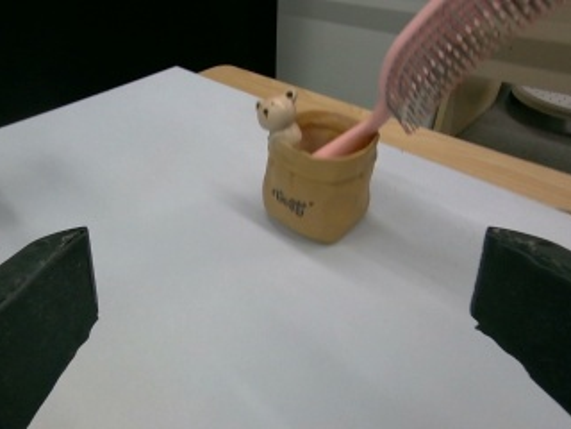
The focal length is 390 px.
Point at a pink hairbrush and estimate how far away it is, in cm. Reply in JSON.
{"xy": [457, 31], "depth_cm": 20.3}
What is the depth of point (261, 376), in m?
0.22
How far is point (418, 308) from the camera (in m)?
0.25
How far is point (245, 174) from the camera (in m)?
0.38
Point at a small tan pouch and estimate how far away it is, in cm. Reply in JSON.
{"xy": [314, 188], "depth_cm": 26.4}
